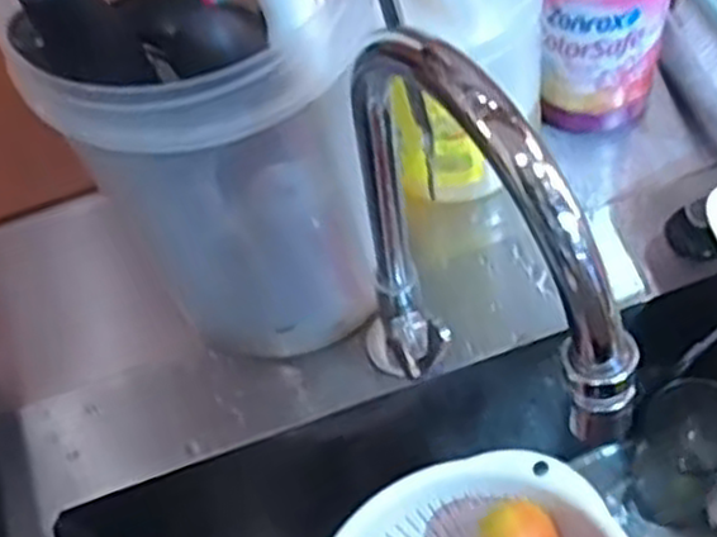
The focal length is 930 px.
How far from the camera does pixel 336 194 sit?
0.500 metres

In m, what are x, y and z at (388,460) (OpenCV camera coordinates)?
(0.027, 0.167, 0.800)

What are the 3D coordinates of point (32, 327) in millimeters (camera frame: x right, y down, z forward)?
(-269, 52, 817)

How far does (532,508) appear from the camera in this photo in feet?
1.874

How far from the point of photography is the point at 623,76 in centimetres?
58.5

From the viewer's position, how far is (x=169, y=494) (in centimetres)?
77.0

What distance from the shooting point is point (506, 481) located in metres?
0.593

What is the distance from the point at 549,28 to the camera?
0.567m

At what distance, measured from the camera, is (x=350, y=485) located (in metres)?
0.807

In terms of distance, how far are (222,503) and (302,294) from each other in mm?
317

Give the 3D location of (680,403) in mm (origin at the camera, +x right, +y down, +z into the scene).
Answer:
(240, 100, 665)

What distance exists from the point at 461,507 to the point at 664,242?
223 millimetres

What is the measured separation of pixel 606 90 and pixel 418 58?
1.052 ft

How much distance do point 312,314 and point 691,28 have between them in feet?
1.100

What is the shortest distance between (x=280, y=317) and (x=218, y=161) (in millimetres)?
141

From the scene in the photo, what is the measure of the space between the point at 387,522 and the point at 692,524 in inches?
10.00

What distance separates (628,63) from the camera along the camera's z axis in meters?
0.578

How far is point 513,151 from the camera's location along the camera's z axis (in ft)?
0.935
